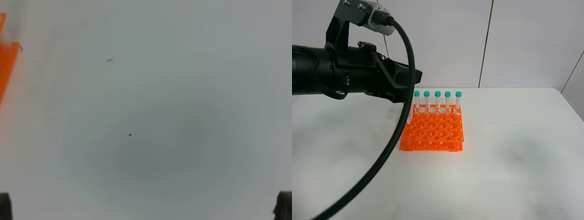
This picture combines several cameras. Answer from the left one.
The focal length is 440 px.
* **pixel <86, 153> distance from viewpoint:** 46 centimetres
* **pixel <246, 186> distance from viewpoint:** 41 centimetres
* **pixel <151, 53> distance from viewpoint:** 55 centimetres
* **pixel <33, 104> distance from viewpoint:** 51 centimetres
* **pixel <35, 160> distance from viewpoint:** 46 centimetres
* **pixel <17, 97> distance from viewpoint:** 52 centimetres
